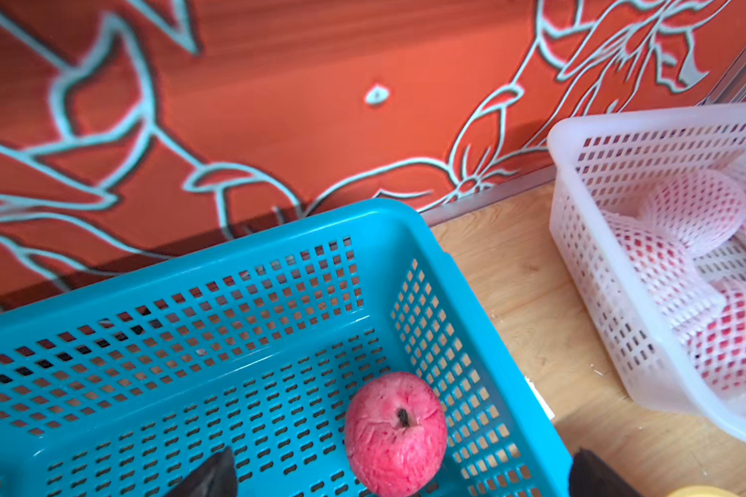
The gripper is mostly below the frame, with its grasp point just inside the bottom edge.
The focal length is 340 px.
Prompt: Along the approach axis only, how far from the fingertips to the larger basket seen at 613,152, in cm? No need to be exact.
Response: 29 centimeters or so.

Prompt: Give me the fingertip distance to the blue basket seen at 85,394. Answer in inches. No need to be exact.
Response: roughly 10 inches

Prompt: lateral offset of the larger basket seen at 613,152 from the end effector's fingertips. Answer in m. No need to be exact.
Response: It comes to 0.21 meters to the right.

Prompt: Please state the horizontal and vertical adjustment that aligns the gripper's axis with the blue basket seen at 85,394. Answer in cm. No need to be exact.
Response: It's 22 centimeters to the left and 9 centimeters down.

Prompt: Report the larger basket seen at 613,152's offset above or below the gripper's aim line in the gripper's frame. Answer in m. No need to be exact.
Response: Move 0.04 meters up.

